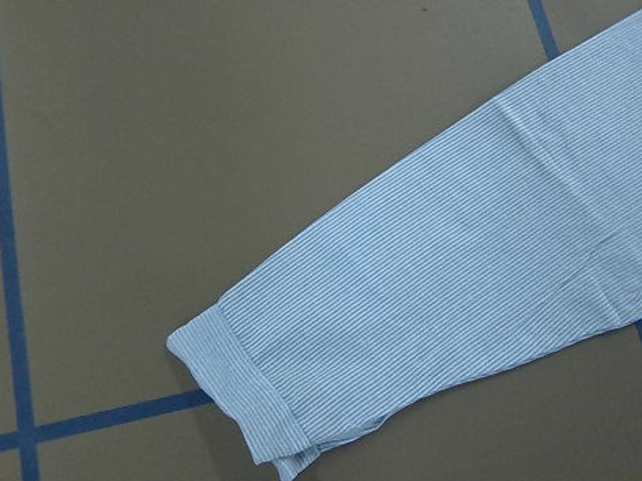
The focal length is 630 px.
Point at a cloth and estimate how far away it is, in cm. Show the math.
Pixel: (594, 194)
Opposite edges: (453, 126), (576, 341)
Span in the image = √((576 − 453)² + (341 − 126)²) = 248 px
Actual span ≈ 16.9 cm
Depth = focal length × actual span / span in the image = 630 × 16.9 / 248 = 42.9 cm
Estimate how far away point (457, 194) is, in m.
0.44
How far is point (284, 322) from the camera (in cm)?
40.8
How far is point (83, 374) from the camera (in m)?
0.40
